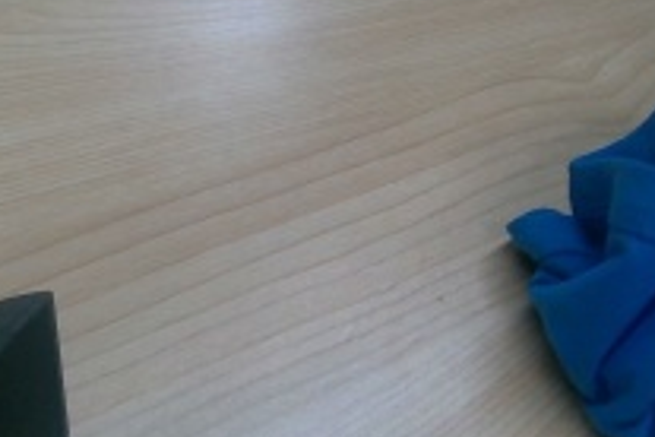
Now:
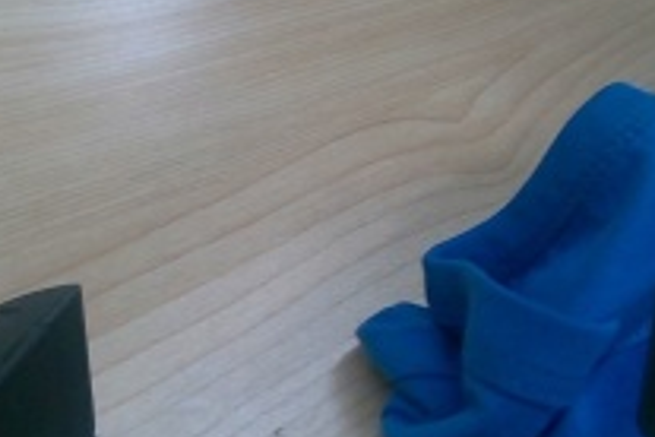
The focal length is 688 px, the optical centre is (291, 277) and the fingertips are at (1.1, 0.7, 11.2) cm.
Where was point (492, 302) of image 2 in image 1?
[635, 176]
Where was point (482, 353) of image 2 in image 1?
[626, 211]
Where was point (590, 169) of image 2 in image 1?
out of view
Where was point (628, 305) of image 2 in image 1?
out of view
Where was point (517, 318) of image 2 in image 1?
out of view
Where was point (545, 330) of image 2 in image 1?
out of view
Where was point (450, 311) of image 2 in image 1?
[592, 205]
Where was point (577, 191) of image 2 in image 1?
out of view
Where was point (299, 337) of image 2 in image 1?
[458, 231]
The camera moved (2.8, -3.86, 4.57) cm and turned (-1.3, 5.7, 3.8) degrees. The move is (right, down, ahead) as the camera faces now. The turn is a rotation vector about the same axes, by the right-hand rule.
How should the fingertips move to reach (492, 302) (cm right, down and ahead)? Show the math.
Same point in image 1: (635, 176)
Lens distortion: small
Corrected for the turn = (635, 176) rotated by (1.3, -5.7, -3.8) degrees = (547, 145)
Parallax in y = 145 - 302 = -157 px
Pixels from centre = 145 - 277 = -132 px
Depth = (focal length * move down - pixels from centre * move ahead) / parallax = (688 * (-3.86) - (-132) * 4.57) / (-157) = (-2655.68 - (-603.24)) / (-157) = -2052.44 / (-157) = 13.1 cm
Right of the camera = (x - centre x) * depth / focal length = (492 - 291) * 13.1 / 688 = 3.8 cm
Down from the camera = (y - centre y) * depth / focal length = (302 - 277) * 13.1 / 688 = 0.5 cm
Offset = (right, down, depth) - fingertips = (3.8, 0.5, 13.1) - (1.1, 0.7, 11.2) = (2.7, -0.2, 1.9) cm
Between the fingers? no
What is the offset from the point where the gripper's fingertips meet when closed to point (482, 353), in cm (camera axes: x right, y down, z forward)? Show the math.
Same point in image 1: (626, 211)
Lens distortion: small
Corrected for the turn = (626, 211) rotated by (1.3, -5.7, -3.8) degrees = (540, 179)
Parallax in y = 179 - 353 = -174 px
Pixels from centre = 179 - 277 = -98 px
Depth = (focal length * move down - pixels from centre * move ahead) / parallax = (688 * (-3.86) - (-98) * 4.57) / (-174) = (-2655.68 - (-447.86)) / (-174) = -2207.82 / (-174) = 12.7 cm
Right of the camera = (x - centre x) * depth / focal length = (482 - 291) * 12.7 / 688 = 3.5 cm
Down from the camera = (y - centre y) * depth / focal length = (353 - 277) * 12.7 / 688 = 1.4 cm
Offset = (right, down, depth) - fingertips = (3.5, 1.4, 12.7) - (1.1, 0.7, 11.2) = (2.4, 0.7, 1.5) cm
Between the fingers? maybe
